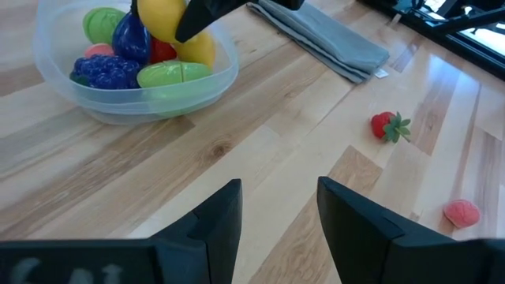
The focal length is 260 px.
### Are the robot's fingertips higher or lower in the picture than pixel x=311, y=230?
higher

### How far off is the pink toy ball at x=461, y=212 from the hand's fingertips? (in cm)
25.3 cm

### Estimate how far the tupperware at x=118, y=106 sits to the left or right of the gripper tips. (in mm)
117 mm to the left

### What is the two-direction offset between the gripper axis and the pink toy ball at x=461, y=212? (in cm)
19.9 cm to the right, then 9.7 cm down

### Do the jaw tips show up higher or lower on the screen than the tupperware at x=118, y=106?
lower

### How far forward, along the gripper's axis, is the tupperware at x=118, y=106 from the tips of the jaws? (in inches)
3.9 in

